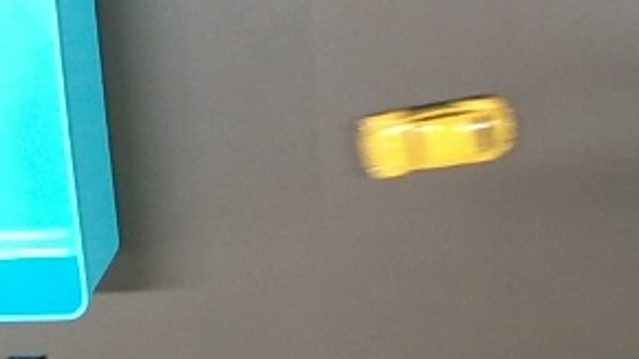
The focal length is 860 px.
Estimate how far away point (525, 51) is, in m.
0.628
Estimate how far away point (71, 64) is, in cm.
57.1
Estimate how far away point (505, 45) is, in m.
0.628
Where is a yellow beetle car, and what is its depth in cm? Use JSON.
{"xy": [470, 131], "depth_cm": 61.9}
